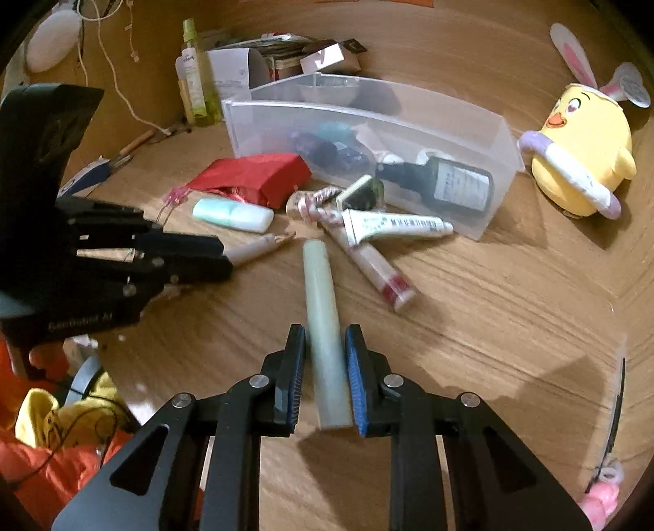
Estimate depth: the spot at (328, 467). (Unit: metres) Approximately 0.089 m.
What's the depth of the spot at (284, 465) in this frame in metres? Close to 0.090 m.
is the spot at (204, 79) behind the spot at (354, 295) depth-wise yes
Need depth of the spot at (535, 246) from the camera. (Unit: metres) 0.168 m, roughly.
What's the camera's distance to the spot at (368, 419) in metres? Approximately 0.065 m.
If you measured straight from the spot at (328, 467) to the spot at (368, 419) with a ruler, what would you get in metres? About 0.053 m.
